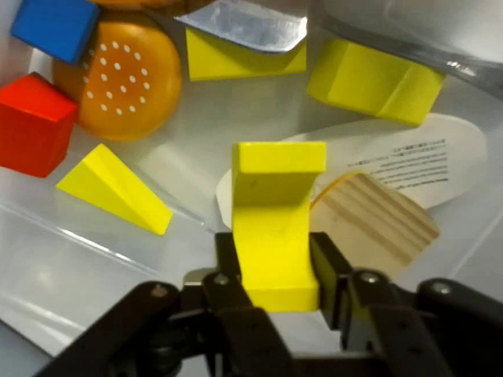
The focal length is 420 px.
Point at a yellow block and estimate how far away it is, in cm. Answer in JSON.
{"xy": [274, 224], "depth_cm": 16.9}
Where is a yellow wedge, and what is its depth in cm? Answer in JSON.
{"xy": [115, 189], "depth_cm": 23.6}
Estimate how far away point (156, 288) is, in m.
0.118
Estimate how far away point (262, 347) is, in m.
0.090
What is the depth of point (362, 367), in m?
0.092
